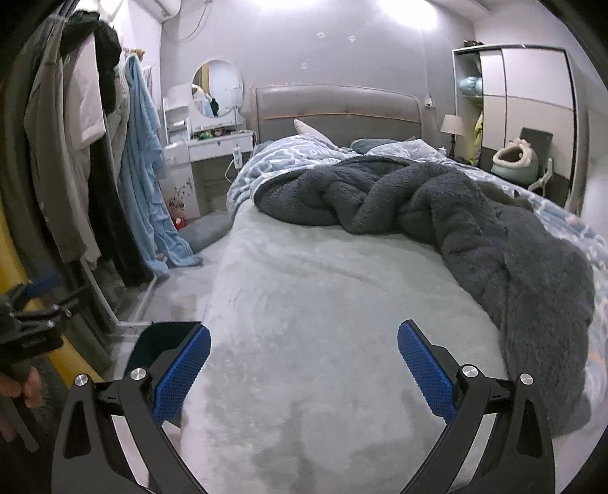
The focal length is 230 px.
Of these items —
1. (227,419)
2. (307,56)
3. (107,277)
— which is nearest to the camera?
(227,419)

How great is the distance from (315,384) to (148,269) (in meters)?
0.674

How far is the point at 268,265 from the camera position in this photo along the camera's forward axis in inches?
15.92

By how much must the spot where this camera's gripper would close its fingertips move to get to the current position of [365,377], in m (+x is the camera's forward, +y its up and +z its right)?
(0.077, -0.085, 0.061)

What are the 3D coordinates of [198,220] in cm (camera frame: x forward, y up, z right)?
(156.0, 25.4, -75.8)

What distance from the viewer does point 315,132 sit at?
1.370m

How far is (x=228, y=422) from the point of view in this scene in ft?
0.551

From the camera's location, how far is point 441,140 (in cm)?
187.5

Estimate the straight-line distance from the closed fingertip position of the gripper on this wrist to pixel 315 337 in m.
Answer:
0.143

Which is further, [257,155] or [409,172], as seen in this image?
[257,155]

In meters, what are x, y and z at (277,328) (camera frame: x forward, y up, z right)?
(0.275, -0.088, -0.031)

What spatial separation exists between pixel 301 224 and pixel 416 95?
85.48 inches

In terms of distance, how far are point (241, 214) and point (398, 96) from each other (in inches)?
75.53

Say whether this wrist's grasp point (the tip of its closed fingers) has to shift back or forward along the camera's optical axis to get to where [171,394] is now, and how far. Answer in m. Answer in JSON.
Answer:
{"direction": "back", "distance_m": 0.064}

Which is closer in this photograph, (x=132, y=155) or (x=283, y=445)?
(x=283, y=445)

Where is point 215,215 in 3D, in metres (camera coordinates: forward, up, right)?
(1.624, 0.298, -0.653)

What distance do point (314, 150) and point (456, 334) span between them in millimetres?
1020

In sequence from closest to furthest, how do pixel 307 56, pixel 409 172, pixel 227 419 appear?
1. pixel 227 419
2. pixel 409 172
3. pixel 307 56

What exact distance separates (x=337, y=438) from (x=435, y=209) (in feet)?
1.218

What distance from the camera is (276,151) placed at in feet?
3.501

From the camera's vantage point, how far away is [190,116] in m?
1.511

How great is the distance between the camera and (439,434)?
0.442 ft

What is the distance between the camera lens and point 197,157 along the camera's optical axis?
145.4cm

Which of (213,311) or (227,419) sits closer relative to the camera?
(227,419)

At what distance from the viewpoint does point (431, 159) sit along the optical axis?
1.408 metres

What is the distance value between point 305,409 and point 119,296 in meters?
1.216

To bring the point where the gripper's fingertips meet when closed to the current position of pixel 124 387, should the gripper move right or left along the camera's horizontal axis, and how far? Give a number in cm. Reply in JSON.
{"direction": "left", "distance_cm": 6.1}
